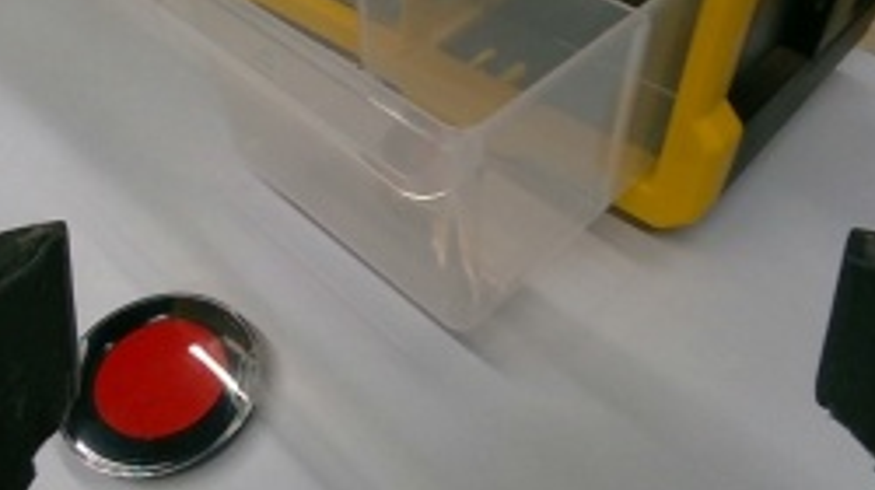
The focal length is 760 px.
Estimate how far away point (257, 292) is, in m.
0.260
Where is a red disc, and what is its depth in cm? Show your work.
Pixel: (155, 386)
Endpoints: (96, 379), (218, 379)
Apparent size = 218 - 96 = 122 px
Physical size ≈ 3.8 cm
Depth = focal length × physical size / apparent size = 760 × 3.8 / 122 = 23.7 cm
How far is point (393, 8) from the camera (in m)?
0.268
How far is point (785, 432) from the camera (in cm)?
21.3
